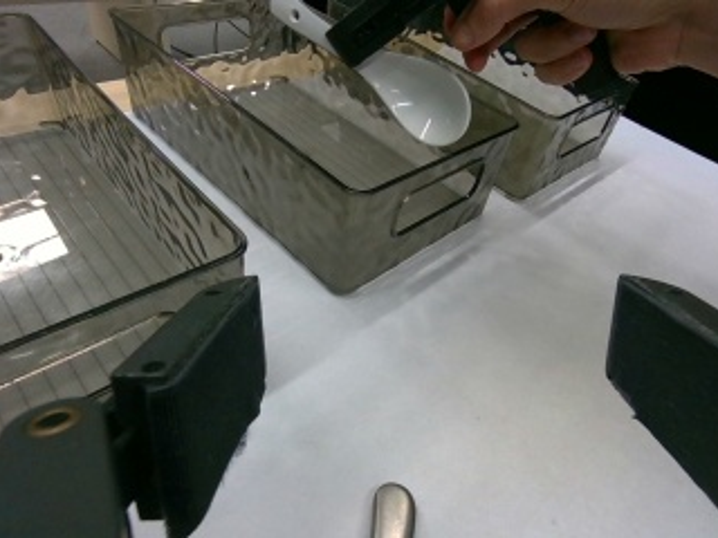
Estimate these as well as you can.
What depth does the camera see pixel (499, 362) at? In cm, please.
In camera coordinates, pixel (499, 362) has a depth of 27.0cm.
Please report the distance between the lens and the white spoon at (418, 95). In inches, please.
The white spoon at (418, 95) is at a depth of 10.6in.
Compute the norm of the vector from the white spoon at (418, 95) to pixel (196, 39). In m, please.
Measured in 3D, the distance from the white spoon at (418, 95) to pixel (196, 39) is 0.234m.
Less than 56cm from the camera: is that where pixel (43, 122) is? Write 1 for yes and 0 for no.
1
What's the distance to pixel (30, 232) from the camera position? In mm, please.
Pixel (30, 232) lies at roughly 295mm from the camera.
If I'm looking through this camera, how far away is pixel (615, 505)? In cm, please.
Relative to the camera, pixel (615, 505) sits at a depth of 21.8cm.
